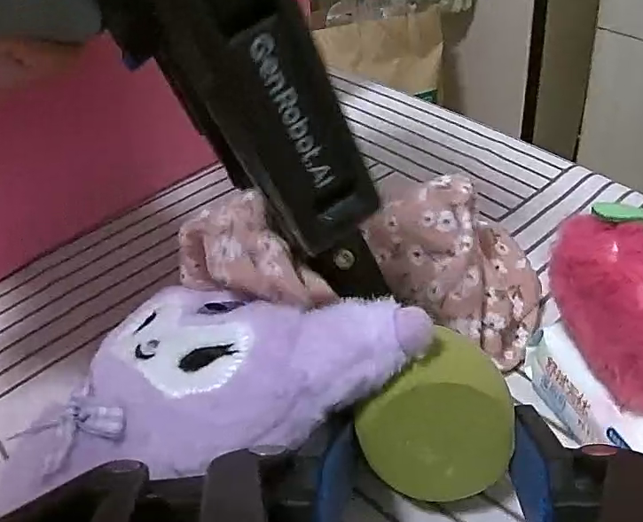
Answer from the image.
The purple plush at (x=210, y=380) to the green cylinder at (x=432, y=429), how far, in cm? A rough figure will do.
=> 5
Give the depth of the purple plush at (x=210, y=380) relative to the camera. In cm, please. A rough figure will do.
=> 14
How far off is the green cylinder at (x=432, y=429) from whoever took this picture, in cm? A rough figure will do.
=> 14
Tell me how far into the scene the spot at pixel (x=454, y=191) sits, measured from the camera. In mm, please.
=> 183
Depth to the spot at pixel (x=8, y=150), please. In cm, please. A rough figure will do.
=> 22
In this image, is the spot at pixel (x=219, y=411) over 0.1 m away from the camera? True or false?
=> True.
